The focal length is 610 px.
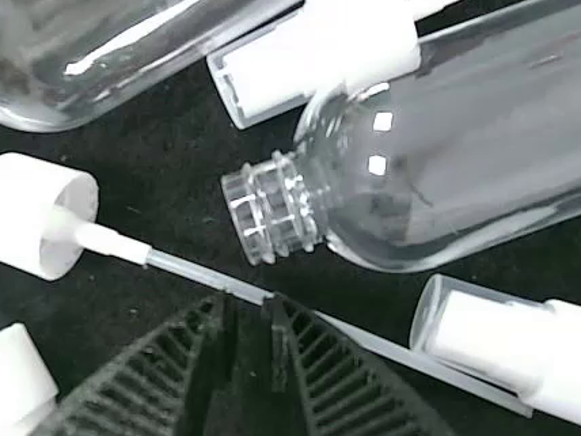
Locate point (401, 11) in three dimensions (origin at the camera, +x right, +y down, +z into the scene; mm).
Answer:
(21, -39, 117)

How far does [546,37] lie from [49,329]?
117 mm

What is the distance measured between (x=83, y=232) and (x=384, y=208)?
6.0 centimetres

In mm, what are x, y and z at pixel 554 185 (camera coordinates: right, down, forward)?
(46, -6, 107)

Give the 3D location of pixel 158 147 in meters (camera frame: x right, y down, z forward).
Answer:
(-0.030, -0.016, 0.139)

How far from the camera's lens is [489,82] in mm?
109

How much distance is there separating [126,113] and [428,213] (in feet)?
0.237

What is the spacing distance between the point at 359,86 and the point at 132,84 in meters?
0.045

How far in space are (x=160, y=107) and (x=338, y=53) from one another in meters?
0.043

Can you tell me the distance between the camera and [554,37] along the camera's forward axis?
0.110m

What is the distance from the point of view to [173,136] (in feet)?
0.455

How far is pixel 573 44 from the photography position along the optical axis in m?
0.109

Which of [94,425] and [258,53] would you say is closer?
[94,425]

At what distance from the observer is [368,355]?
0.354 feet

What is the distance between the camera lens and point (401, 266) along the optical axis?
11.5 centimetres

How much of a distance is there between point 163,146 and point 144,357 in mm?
53

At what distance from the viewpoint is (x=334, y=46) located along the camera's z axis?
121 mm

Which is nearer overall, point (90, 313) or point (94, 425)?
point (94, 425)

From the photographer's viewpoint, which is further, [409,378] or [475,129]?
[409,378]

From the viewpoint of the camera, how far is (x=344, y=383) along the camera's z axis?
10.1 centimetres

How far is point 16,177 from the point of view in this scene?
0.392 feet
